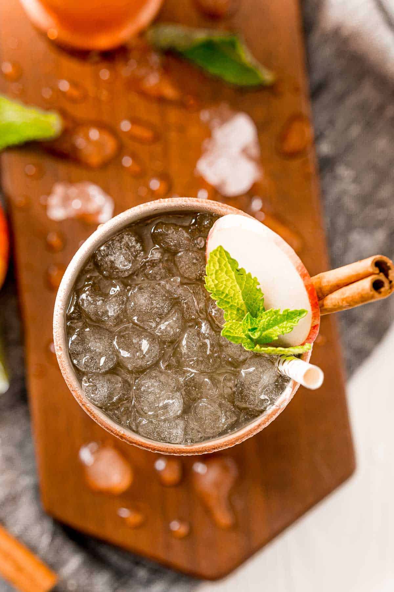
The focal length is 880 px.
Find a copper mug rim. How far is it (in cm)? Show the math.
Position in the image: (64, 348)
Opposite edges: (106, 222), (191, 453)
Size in pixels = sqrt((191 - 106)**2 + (453 - 222)**2) = 246 px
Physical size ~ 8.2 cm
Depth = focal length * physical size / size in pixels = 880 * 8.2 / 246 = 29.3 cm
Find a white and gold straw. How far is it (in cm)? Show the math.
Position in the image: (300, 371)
Opposite edges: (277, 360), (322, 382)
Size in pixels = sqrt((322 - 277)**2 + (382 - 360)**2) = 50 px
Physical size ~ 1.5 cm
Depth = focal length * physical size / size in pixels = 880 * 1.5 / 50 = 26.4 cm
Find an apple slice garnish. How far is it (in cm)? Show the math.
Position in the image: (270, 270)
Opposite edges: (226, 216), (317, 333)
Size in pixels = sqrt((317 - 226)**2 + (333 - 216)**2) = 148 px
Physical size ~ 4.8 cm
Depth = focal length * physical size / size in pixels = 880 * 4.8 / 148 = 28.5 cm
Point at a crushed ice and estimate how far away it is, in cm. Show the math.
Position in the image: (229, 152)
Opposite edges: (225, 105), (233, 196)
Size in pixels = sqrt((233 - 225)**2 + (196 - 105)**2) = 91 px
Physical size ~ 4.1 cm
Depth = focal length * physical size / size in pixels = 880 * 4.1 / 91 = 39.6 cm
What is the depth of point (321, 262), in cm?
39.2
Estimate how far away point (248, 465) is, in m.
0.387
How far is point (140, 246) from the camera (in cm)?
30.3
